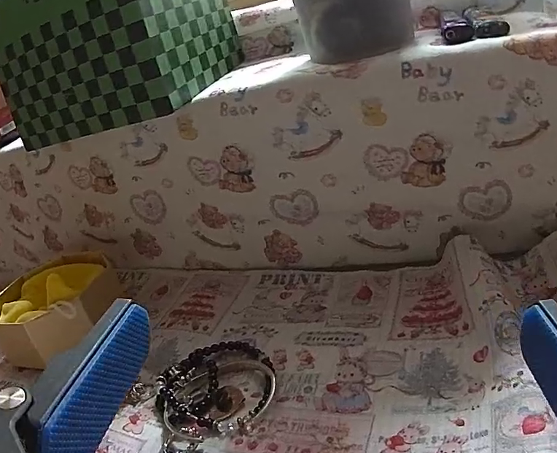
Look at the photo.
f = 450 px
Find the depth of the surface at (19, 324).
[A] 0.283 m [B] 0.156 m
[A] 0.283 m
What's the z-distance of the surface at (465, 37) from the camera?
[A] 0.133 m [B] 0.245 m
[B] 0.245 m
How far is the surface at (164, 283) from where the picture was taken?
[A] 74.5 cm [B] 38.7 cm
[B] 38.7 cm
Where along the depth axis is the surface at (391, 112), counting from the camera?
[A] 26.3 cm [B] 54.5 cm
[A] 26.3 cm
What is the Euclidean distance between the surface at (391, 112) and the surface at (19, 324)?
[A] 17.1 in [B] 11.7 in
[B] 11.7 in
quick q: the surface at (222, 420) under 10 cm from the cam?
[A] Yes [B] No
[B] No
